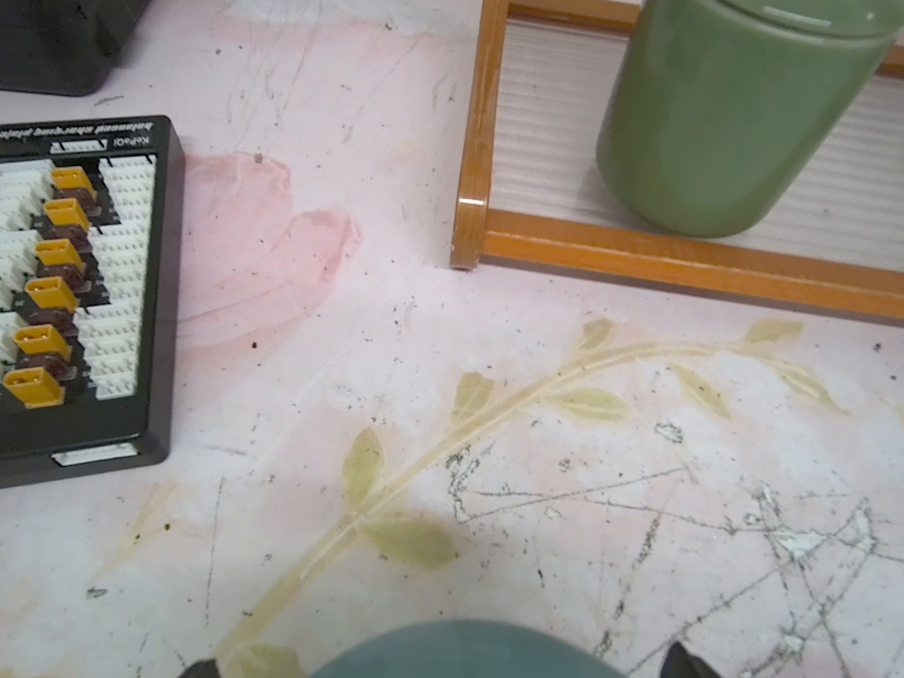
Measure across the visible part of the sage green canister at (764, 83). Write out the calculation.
Physical size: about 6.9 cm
Edge pixels: (632, 34), (842, 112)
Size in pixels = sqrt((842 - 632)^2 + (112 - 34)^2) = 224 px
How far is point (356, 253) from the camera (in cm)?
21.1
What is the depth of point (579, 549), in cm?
16.0
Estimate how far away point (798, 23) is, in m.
0.14
